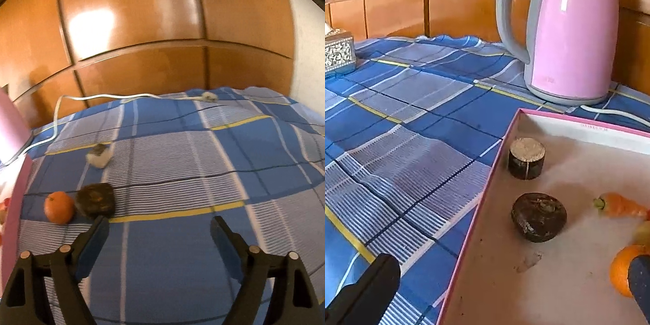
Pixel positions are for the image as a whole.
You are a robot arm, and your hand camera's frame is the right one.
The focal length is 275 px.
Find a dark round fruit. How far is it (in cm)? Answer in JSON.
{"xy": [539, 217], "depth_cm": 20.4}
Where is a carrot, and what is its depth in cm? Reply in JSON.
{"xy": [621, 205], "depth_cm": 23.0}
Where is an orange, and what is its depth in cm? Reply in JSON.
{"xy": [621, 272], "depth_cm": 16.6}
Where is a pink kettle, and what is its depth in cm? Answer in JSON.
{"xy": [574, 29], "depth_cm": 33.8}
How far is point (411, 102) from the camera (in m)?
0.40
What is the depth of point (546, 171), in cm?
28.1
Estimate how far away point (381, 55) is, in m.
0.60
